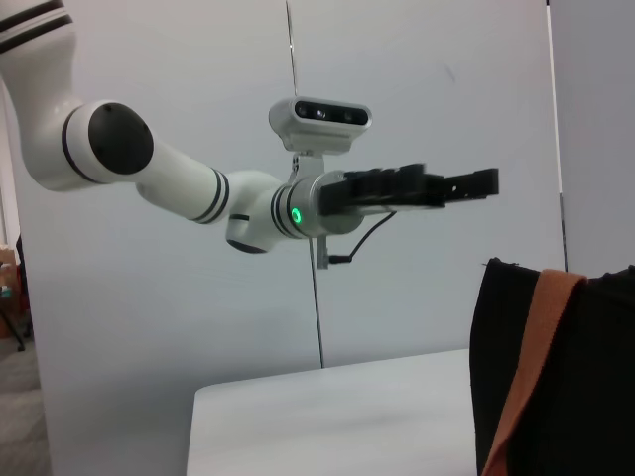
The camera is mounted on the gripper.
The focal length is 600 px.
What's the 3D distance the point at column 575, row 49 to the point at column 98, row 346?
0.816m
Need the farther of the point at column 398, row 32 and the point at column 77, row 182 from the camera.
the point at column 398, row 32
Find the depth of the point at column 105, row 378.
0.826m
